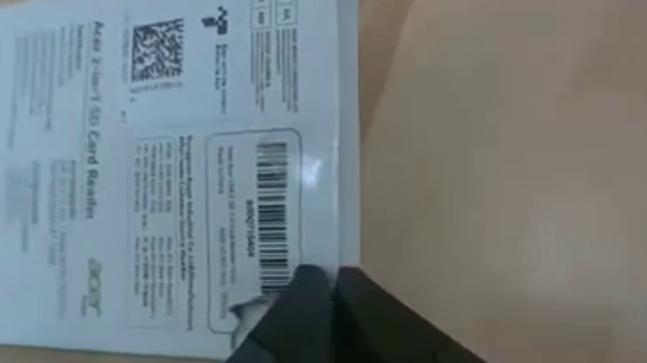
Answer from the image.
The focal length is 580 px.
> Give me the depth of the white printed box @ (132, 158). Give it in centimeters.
12.2 cm
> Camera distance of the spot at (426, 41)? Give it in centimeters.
14.9 cm
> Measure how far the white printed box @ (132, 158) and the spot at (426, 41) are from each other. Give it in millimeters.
79 mm
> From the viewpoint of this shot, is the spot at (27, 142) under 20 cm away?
Yes
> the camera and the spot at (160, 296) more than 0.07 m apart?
Yes
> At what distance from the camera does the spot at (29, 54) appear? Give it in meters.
0.132 m
